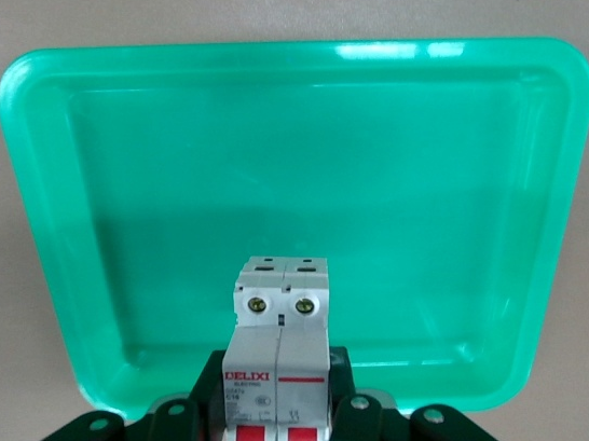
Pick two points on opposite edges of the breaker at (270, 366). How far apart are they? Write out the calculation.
True size ≈ 3.6 cm
Edges: (222, 366), (329, 366)
Apparent size = 329 - 222 = 107 px
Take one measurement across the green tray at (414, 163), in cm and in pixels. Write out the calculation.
True size ≈ 33.0 cm
Edges: (33, 234), (566, 222)
Apparent size = √((566 - 33)² + (234 - 222)²) = 533 px
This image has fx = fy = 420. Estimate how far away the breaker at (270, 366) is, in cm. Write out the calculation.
Depth = focal length × true size / apparent size = 420 × 3.6 / 107 = 14.1 cm
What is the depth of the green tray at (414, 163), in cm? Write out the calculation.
Depth = focal length × true size / apparent size = 420 × 33.0 / 533 = 26.0 cm
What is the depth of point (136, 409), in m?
0.310
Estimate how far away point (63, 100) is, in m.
0.248
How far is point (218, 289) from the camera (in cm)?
30.5
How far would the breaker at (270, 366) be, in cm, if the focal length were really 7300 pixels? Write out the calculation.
Depth = focal length × true size / apparent size = 7300 × 3.6 / 107 = 245.6 cm
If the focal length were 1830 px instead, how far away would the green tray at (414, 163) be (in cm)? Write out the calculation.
Depth = focal length × true size / apparent size = 1830 × 33.0 / 533 = 113.3 cm
